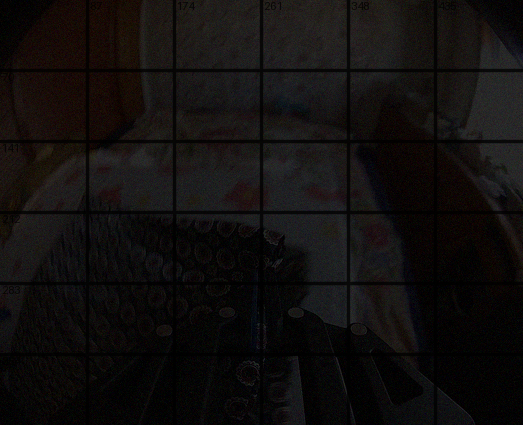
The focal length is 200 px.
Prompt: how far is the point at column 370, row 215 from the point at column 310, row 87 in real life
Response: around 1.345m

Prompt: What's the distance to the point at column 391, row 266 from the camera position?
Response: around 0.520m

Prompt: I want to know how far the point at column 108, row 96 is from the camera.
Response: around 0.759m

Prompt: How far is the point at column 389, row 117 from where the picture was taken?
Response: around 1.299m

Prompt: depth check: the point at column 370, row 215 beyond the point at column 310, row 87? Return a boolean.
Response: false

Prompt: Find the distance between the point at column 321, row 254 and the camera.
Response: around 0.301m

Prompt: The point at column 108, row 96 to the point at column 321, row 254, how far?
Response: around 1.348m

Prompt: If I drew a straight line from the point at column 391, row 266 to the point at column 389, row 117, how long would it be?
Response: around 1.460m

